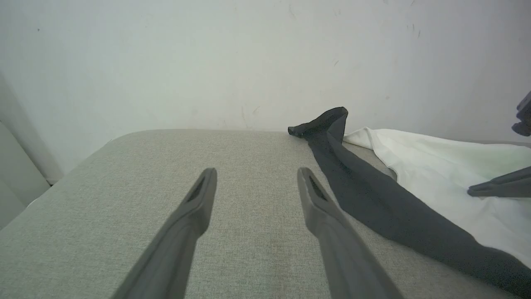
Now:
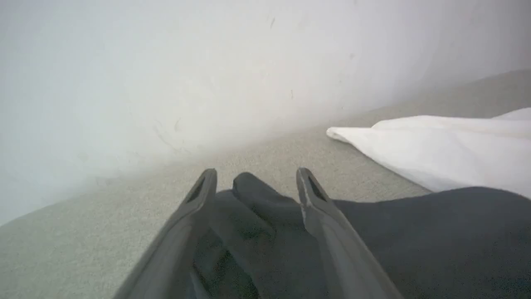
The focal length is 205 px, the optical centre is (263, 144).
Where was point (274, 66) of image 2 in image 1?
[322, 85]
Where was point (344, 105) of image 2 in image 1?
[367, 127]
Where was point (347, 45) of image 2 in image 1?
[376, 83]
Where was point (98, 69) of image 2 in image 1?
[219, 61]
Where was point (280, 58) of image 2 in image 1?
[327, 81]
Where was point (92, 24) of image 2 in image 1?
[227, 37]
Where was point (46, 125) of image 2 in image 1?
[176, 85]
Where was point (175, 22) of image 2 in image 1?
[271, 46]
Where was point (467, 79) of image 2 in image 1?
[480, 135]
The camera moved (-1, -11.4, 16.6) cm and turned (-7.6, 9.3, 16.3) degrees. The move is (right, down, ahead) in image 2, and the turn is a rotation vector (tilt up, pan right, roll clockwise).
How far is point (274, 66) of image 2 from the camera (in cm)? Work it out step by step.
Match in image 1: (322, 85)
Lens distortion: small
Corrected for the turn = (322, 85) rotated by (7.6, -9.3, -16.3) degrees = (267, 46)
Disparity in y = 46 - 66 = -20 px
Pixels from centre = 46 - 144 = -98 px
Depth = (focal length * move down - pixels from centre * move ahead) / disparity = (205 * (-11.4) - (-98) * 16.6) / (-20) = (-2337 - (-1626.8)) / (-20) = -710.2 / (-20) = 35.5 cm
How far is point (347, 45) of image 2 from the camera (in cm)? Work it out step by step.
Match in image 1: (376, 83)
Lens distortion: small
Corrected for the turn = (376, 83) rotated by (7.6, -9.3, -16.3) degrees = (317, 32)
Disparity in x = 317 - 347 = -30 px
Pixels from centre = 317 - 263 = 54 px
Depth = (focal length * move right - pixels from centre * move ahead) / disparity = (205 * (-1) - 54 * 16.6) / (-30) = (-205 - 896.4) / (-30) = -1101.4 / (-30) = 36.7 cm
